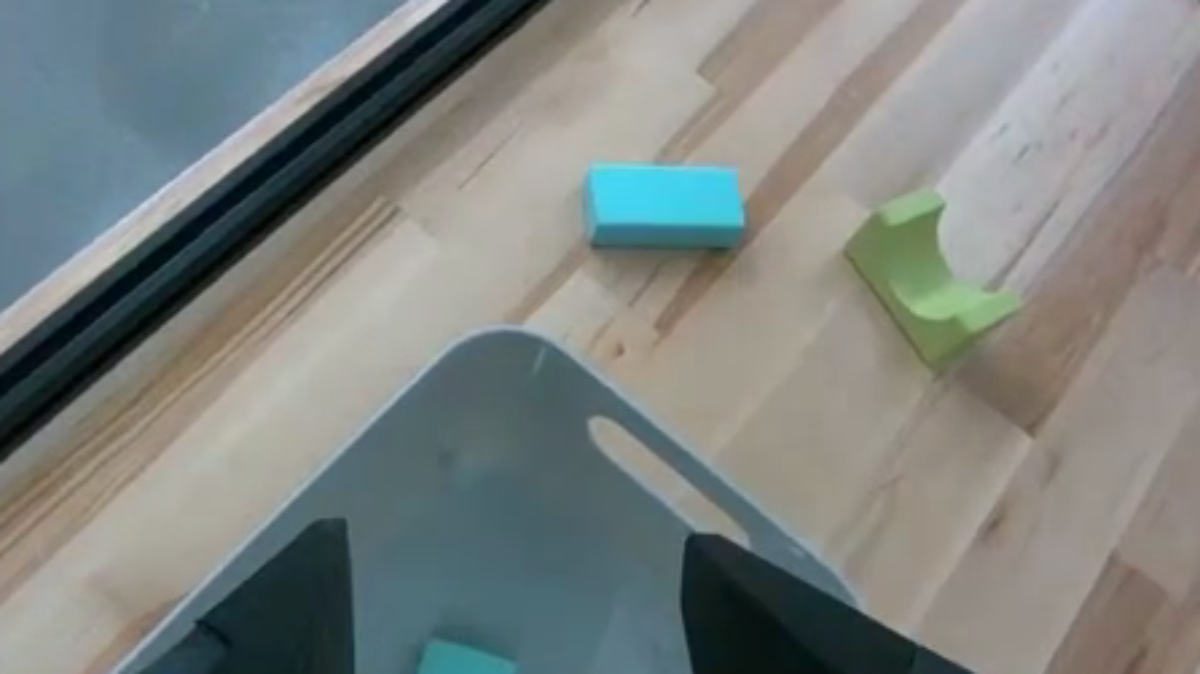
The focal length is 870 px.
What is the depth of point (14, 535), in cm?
28.5
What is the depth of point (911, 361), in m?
0.35
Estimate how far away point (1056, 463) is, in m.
0.34
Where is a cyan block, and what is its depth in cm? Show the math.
Location: (656, 205)
Edges: (588, 204), (741, 209)
Size in pixels = √((741 - 588)² + (209 - 204)²) = 153 px
Actual size ≈ 6.2 cm
Depth = focal length × actual size / size in pixels = 870 × 6.2 / 153 = 35.3 cm
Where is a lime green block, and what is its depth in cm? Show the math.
Location: (948, 312)
Edges: (881, 211), (979, 339)
Size in pixels = √((979 - 881)² + (339 - 211)²) = 161 px
Actual size ≈ 6.1 cm
Depth = focal length × actual size / size in pixels = 870 × 6.1 / 161 = 33.0 cm
